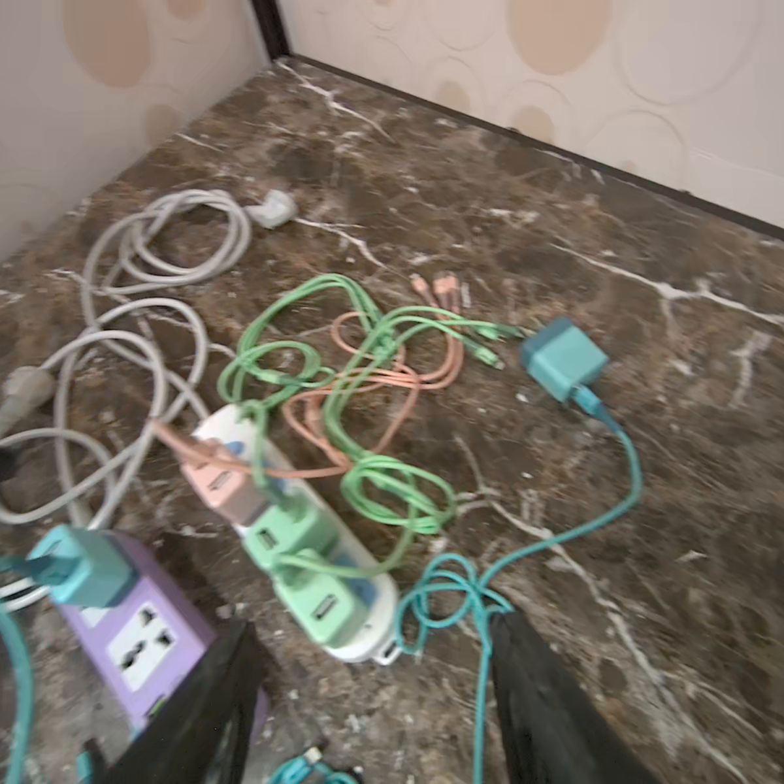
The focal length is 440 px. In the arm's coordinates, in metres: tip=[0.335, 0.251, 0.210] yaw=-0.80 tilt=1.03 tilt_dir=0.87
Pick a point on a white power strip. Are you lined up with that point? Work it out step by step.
White power strip: pixel (374, 643)
Where the gripper would land if lowered straight down: (425, 665)
Offset right in the image ≈ -0.027 m
Offset up in the image ≈ 0.010 m
Image right, in the arm's axes = (cos(yaw), sin(yaw)) = (cos(-0.80), sin(-0.80)) = (0.697, -0.717)
Image up, in the arm's axes = (-sin(yaw), cos(yaw)) = (0.717, 0.697)
Move = offset right × image right + offset up × image up = -0.027 × (0.697, -0.717) + 0.010 × (0.717, 0.697) = (-0.012, 0.026) m
Target = tip + move = (0.335, 0.251) + (-0.012, 0.026) = (0.323, 0.277) m
Length of the move = √((-0.012)² + 0.026²) = 0.029 m
Lined up (within 0.02 m)? 0.029 ≥ 0.02, so no
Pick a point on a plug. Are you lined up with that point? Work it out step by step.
Plug: pixel (86, 570)
Where the gripper would land if lowered straight down: (425, 665)
Offset right in the image ≈ -0.181 m
Offset up in the image ≈ 0.043 m
Image right, in the arm's axes = (cos(yaw), sin(yaw)) = (cos(-0.80), sin(-0.80)) = (0.697, -0.717)
Image up, in the arm's axes = (-sin(yaw), cos(yaw)) = (0.717, 0.697)
Move = offset right × image right + offset up × image up = -0.181 × (0.697, -0.717) + 0.043 × (0.717, 0.697) = (-0.095, 0.160) m
Target = tip + move = (0.335, 0.251) + (-0.095, 0.160) = (0.240, 0.411) m
Length of the move = √((-0.095)² + 0.160²) = 0.186 m
Lined up (within 0.02 m)? 0.186 ≥ 0.02, so no
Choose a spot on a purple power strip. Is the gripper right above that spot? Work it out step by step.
Purple power strip: pixel (147, 638)
Where the gripper would land if lowered straight down: (425, 665)
Offset right in the image ≈ -0.164 m
Offset up in the image ≈ 0.015 m
Image right, in the arm's axes = (cos(yaw), sin(yaw)) = (cos(-0.80), sin(-0.80)) = (0.697, -0.717)
Image up, in the arm's axes = (-sin(yaw), cos(yaw)) = (0.717, 0.697)
Move = offset right × image right + offset up × image up = -0.164 × (0.697, -0.717) + 0.015 × (0.717, 0.697) = (-0.104, 0.128) m
Target = tip + move = (0.335, 0.251) + (-0.104, 0.128) = (0.231, 0.379) m
Length of the move = √((-0.104)² + 0.128²) = 0.165 m
Lined up (within 0.02 m)? 0.165 ≥ 0.02, so no
